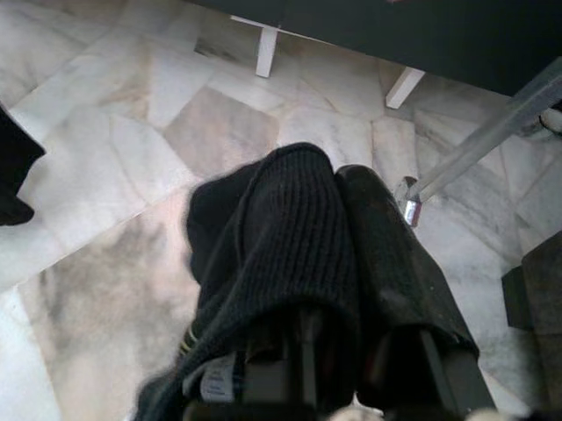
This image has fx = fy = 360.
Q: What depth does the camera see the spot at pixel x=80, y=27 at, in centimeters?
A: 95.6 cm.
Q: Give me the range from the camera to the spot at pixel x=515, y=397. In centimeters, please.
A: 76.7 cm.
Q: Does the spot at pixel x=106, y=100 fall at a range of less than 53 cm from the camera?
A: No.
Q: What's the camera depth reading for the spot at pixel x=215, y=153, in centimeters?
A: 87.3 cm.
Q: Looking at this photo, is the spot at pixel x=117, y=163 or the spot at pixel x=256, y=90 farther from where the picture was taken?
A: The spot at pixel x=256, y=90.
